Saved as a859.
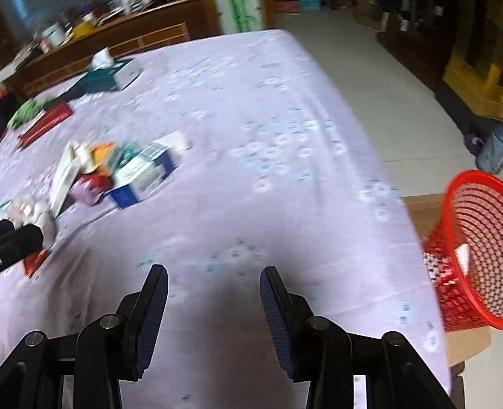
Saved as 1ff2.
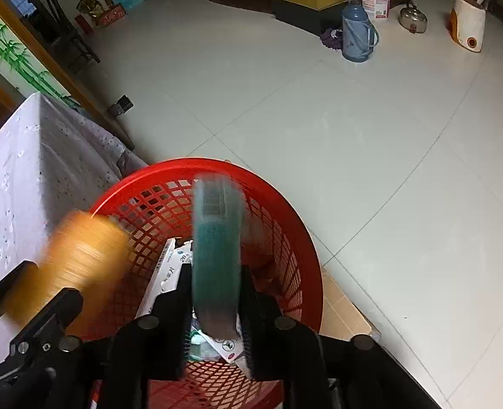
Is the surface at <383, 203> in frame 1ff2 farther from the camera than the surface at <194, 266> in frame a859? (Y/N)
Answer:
Y
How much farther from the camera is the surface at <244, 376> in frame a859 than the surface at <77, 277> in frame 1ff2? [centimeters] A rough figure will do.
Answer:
6
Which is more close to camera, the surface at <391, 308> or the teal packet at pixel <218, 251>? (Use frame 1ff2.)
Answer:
teal packet at pixel <218, 251>
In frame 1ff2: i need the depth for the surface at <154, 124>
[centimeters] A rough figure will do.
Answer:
141
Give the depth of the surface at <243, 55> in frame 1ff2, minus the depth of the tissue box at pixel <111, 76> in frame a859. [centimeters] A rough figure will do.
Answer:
103
